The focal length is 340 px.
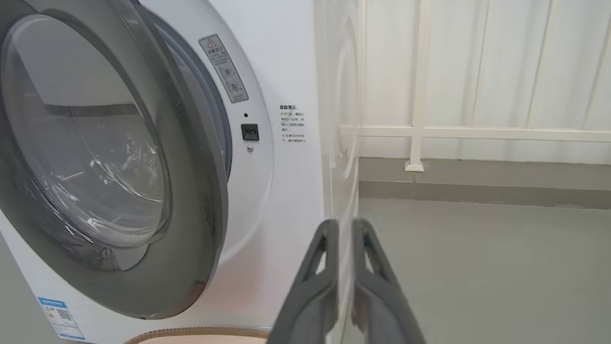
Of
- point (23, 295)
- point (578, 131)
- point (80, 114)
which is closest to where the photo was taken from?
point (80, 114)

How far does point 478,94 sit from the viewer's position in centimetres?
125.7

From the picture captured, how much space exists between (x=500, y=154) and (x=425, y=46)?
601 millimetres

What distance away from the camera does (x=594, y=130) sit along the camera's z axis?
119.3cm

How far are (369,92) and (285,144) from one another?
3.597 ft

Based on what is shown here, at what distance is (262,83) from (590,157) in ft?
5.066

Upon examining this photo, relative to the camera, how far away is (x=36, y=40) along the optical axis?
0.474 metres

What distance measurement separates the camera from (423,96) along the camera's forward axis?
1291 millimetres

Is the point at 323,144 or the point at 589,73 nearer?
the point at 323,144

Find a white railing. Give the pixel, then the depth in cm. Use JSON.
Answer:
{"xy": [514, 132], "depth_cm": 126.5}

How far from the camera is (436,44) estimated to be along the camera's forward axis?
4.499 ft

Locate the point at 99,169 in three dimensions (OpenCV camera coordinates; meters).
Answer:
(-0.339, -0.002, 0.591)

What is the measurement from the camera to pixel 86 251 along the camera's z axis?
567mm

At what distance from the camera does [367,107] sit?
147.7 cm

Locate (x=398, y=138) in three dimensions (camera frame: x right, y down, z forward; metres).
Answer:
(0.407, -0.148, 1.506)

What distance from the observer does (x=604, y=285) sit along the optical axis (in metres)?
0.777

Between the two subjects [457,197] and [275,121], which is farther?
[457,197]

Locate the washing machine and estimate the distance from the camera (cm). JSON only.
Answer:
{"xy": [287, 28], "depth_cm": 39.7}

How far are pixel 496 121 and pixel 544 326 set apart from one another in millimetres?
903
